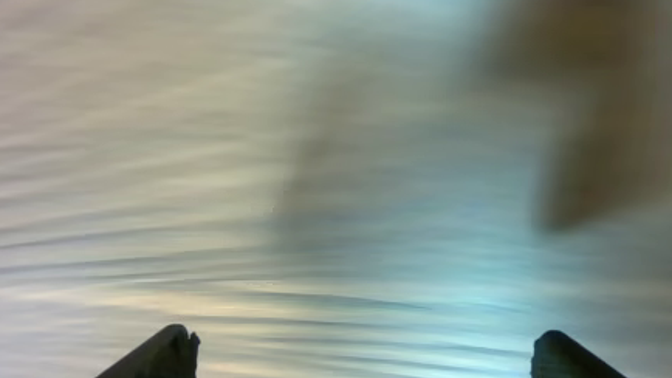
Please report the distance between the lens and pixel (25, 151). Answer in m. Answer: Roughly 0.143 meters from the viewpoint.
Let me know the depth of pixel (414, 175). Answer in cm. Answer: 11.1 centimeters.
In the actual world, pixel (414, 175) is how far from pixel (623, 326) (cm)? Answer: I'd say 6.0 centimeters.
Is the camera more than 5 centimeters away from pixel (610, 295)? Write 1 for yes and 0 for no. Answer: 1
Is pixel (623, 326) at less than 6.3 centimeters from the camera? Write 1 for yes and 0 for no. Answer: 0
